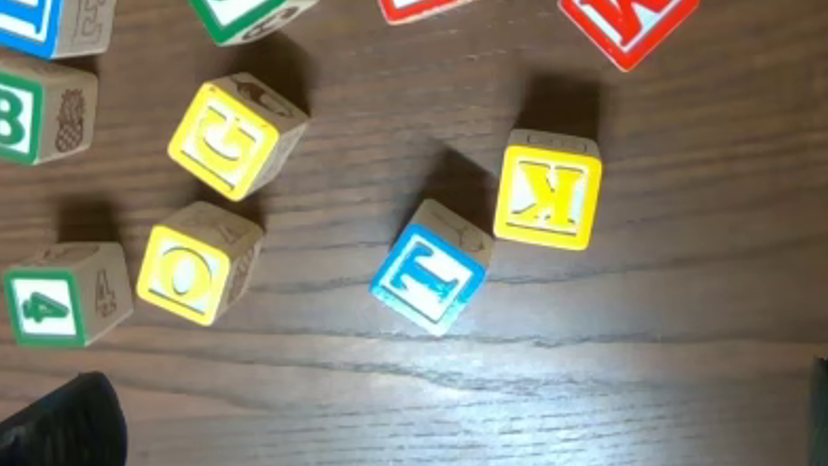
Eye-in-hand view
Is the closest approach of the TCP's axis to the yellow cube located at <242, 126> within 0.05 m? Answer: no
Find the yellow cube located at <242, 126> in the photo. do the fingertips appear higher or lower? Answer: lower
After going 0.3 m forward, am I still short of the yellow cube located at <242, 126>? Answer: no
